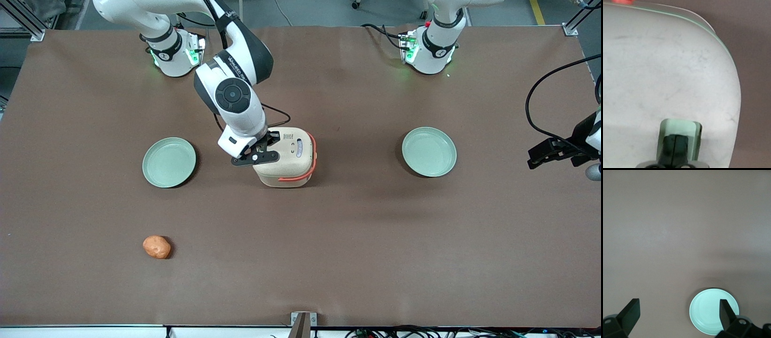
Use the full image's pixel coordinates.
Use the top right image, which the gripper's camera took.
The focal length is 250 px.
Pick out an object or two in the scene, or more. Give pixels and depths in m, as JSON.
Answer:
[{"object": "pale green button", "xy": [681, 126], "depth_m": 0.153}]

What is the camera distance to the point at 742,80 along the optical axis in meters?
0.335

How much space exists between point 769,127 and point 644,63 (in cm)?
26.9

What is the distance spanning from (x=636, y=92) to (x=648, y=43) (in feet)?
0.096

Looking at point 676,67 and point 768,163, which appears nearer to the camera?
point 676,67

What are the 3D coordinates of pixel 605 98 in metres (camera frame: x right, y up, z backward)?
(-0.047, -0.008, -0.147)

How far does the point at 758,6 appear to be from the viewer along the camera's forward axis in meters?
0.300

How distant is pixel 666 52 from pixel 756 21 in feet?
0.675

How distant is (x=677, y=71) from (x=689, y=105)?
0.072 feet

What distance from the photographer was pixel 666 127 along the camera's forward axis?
0.501ft

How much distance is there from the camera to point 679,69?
141 mm

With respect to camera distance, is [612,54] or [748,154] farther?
[748,154]

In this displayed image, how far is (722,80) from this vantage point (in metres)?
0.149

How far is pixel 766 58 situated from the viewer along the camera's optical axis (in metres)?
0.322

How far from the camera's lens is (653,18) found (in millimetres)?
141

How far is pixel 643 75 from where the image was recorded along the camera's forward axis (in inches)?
5.59

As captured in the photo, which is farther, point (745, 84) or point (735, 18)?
point (745, 84)

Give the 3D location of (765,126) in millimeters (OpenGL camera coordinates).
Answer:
(112, -60, -356)
